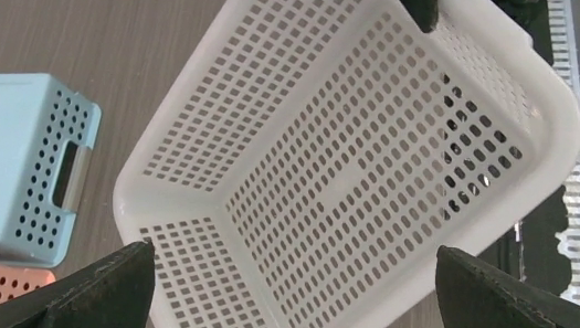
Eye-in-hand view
**Question:** Point x=571, y=136 is how far from the camera? A rough figure will do. Tell me briefly.
**Answer:** Around 216 mm.

**Question:** Looking at this photo, is point x=249, y=210 or point x=85, y=135 farther from where the picture was taken? Tell me briefly.
**Answer:** Point x=85, y=135, I'd say.

**Question:** Compare the depth of point x=129, y=292 and point x=254, y=219. Which is farther? Answer in a sentence.
**Answer:** The farther one is point x=254, y=219.

**Question:** depth from camera for point x=294, y=85
A rough figure will do. Tell me briefly.
**Answer:** About 417 mm from the camera.

**Question:** Point x=571, y=136 to point x=249, y=210, how far? A rough figure will do. Tell me briefly.
**Answer:** Close to 306 mm.

**Question:** i need the depth for point x=236, y=116
A rough figure will do. Tell me briefly.
**Answer:** Somewhere near 418 mm.

